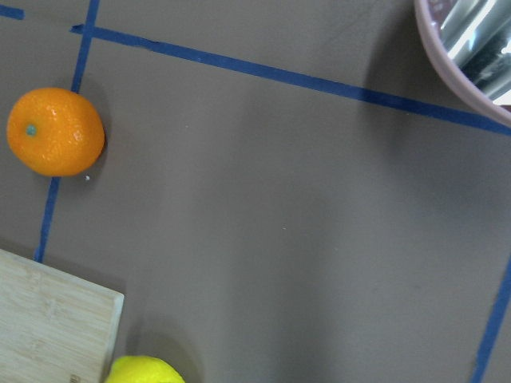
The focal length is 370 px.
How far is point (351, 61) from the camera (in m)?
0.30
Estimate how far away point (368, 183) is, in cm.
30.6
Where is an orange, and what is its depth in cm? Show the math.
Pixel: (56, 133)
Edges: (55, 88), (55, 175)
Size in the image = 175 - 88 = 87 px
Real size ~ 7.4 cm
Depth = focal length * real size / size in the image = 370 * 7.4 / 87 = 31.5 cm
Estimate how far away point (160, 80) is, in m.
0.33
